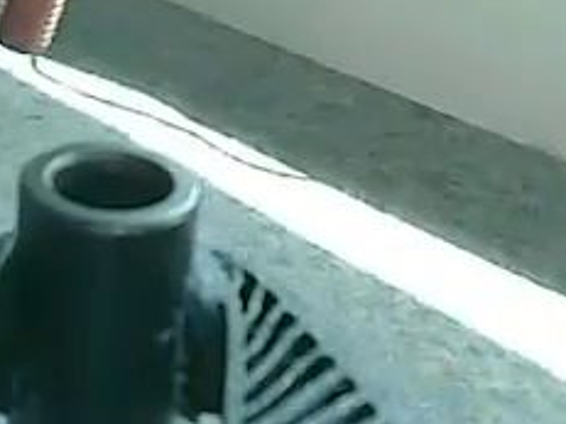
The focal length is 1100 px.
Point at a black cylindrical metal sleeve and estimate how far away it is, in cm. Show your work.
Pixel: (94, 275)
Edge pixels: (1, 319), (176, 339)
Span in pixels = √((176 − 1)² + (339 − 319)²) = 176 px
Actual span ≈ 1.9 cm
Distance from the camera = focal length × actual span / span in pixels = 1100 × 1.9 / 176 = 11.9 cm
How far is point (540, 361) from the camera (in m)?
0.361
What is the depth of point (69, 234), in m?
0.110
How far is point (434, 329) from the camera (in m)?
0.371
